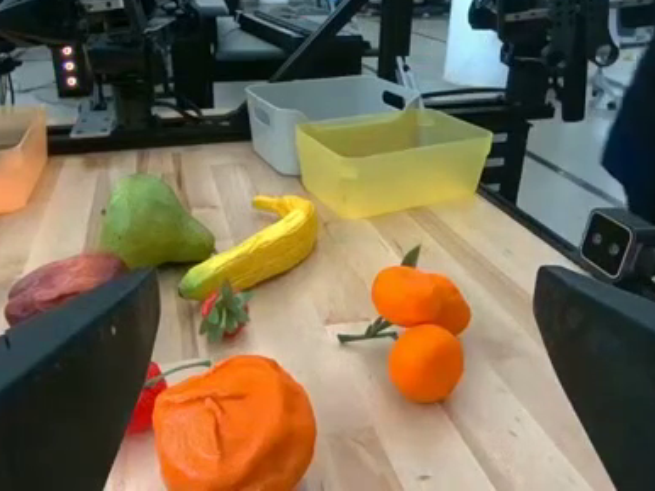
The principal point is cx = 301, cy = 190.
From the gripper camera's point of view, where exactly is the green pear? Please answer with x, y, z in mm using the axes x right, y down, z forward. -116, 33, 425
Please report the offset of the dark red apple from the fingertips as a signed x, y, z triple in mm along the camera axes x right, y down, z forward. -148, 32, 231
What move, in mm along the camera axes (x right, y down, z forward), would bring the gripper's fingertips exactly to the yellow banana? -31, 28, 325
